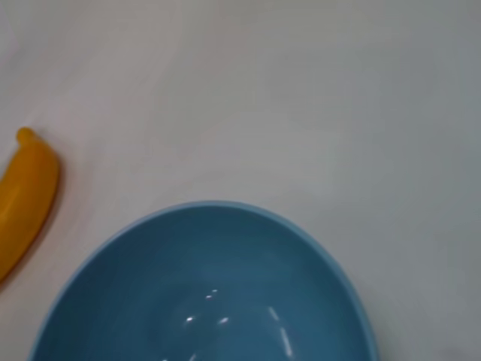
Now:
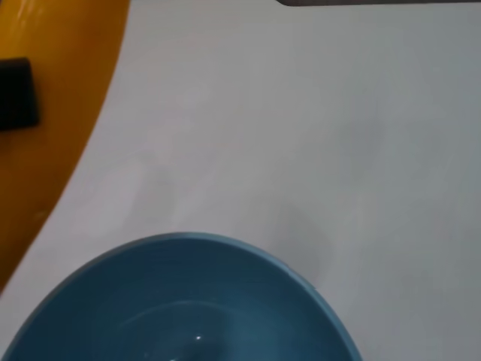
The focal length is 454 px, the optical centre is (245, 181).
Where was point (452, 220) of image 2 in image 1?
[366, 92]
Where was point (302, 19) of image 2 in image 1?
out of view
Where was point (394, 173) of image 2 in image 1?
[313, 50]
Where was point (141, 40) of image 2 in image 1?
out of view
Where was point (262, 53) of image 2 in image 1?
out of view
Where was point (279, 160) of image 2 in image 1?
[199, 46]
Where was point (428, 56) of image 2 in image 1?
out of view
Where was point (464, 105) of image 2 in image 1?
out of view
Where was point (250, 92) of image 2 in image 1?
out of view
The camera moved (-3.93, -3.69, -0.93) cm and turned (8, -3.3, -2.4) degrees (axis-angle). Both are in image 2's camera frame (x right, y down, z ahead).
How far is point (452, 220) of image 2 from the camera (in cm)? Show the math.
Match in image 1: (366, 92)
Lens distortion: small
Corrected for the turn = (366, 92) rotated by (-8, 3.3, 2.4) degrees = (395, 161)
Parallax in y = 161 − 220 = -59 px
Pixels from centre = 161 − 181 = -20 px
Depth = (focal length × move down − pixels from centre × move ahead) ÷ parallax = (454 × (-3.69) − (-20) × (-0.93)) ÷ (-59) = (-1675.26 − 18.6) ÷ (-59) = -1693.86 ÷ (-59) = 28.7 cm
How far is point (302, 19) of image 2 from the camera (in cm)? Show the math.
Match in image 1: out of view, so can't triangulate
Depth by eye ≈ 47.0 cm
